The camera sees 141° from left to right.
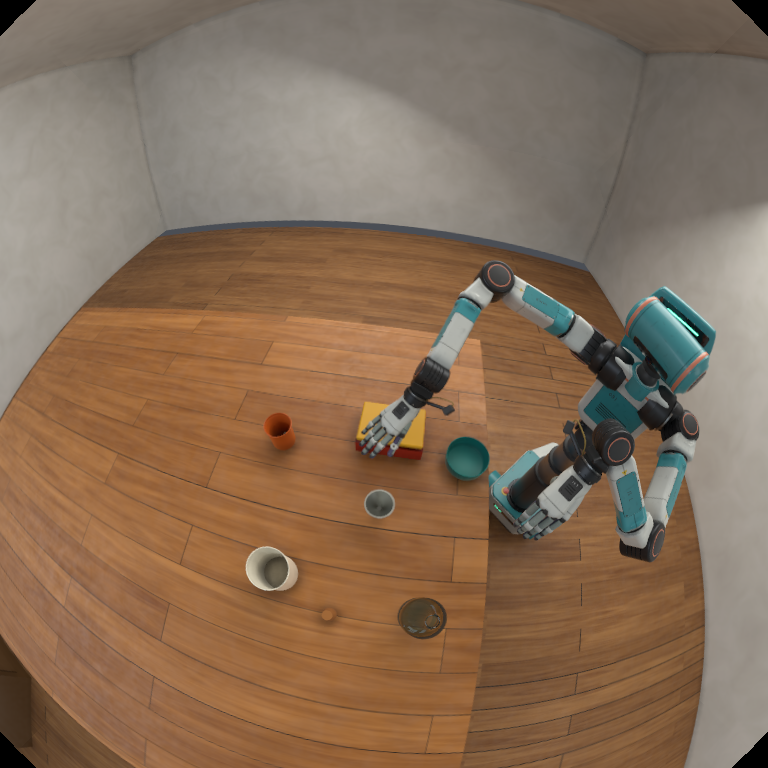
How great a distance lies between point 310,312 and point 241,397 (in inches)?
67.23

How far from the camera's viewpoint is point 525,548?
1444 mm

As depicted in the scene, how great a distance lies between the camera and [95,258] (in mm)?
2828

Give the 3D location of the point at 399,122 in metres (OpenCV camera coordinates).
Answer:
(0.184, -3.110, 2.797)

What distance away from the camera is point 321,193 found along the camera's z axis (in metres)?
3.657

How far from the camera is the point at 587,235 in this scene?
3.413 m

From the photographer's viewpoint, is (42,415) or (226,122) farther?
(226,122)

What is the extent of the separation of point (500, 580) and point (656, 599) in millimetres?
1226

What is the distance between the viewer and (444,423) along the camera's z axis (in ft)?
3.335

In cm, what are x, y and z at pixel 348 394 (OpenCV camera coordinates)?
(-12.3, 3.6, 107.6)

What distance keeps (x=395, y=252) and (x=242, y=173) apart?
2618mm

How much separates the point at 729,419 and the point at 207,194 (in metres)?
6.634

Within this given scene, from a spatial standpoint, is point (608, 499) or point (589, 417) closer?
point (589, 417)

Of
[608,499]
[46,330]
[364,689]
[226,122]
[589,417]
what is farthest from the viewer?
[226,122]

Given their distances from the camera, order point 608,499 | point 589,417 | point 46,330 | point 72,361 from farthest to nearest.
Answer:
point 46,330
point 608,499
point 72,361
point 589,417

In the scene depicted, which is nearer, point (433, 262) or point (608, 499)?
point (608, 499)

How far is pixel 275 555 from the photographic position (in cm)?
70.6

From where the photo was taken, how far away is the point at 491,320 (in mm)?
2657

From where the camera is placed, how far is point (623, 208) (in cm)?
262.9

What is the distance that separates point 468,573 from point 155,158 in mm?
6115

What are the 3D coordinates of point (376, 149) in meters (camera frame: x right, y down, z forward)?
(-0.093, -2.905, 3.110)

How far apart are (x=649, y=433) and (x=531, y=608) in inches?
70.10

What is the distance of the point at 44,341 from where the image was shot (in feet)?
7.337
